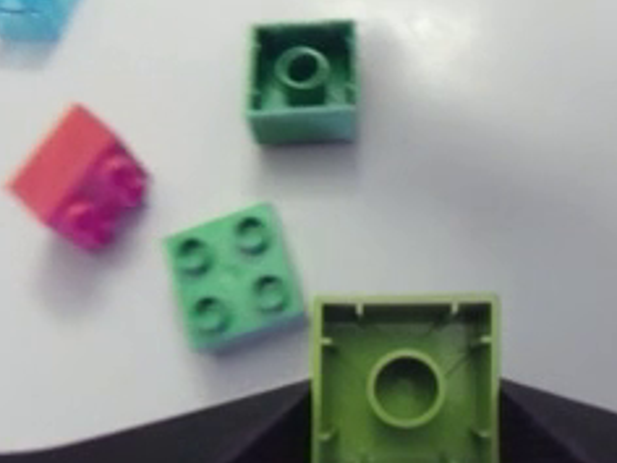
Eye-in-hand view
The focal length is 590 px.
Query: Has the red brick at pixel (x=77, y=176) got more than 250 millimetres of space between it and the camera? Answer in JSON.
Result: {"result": false}
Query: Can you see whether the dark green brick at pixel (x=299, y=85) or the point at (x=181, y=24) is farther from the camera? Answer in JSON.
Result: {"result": "point at (x=181, y=24)"}
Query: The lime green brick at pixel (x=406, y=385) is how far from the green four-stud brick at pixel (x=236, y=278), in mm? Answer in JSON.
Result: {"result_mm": 68}
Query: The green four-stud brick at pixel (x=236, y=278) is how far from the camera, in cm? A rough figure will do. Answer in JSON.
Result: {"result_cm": 15}
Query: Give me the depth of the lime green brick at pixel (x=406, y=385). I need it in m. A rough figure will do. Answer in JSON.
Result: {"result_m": 0.09}
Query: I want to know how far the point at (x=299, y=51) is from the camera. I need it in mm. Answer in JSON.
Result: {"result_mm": 167}
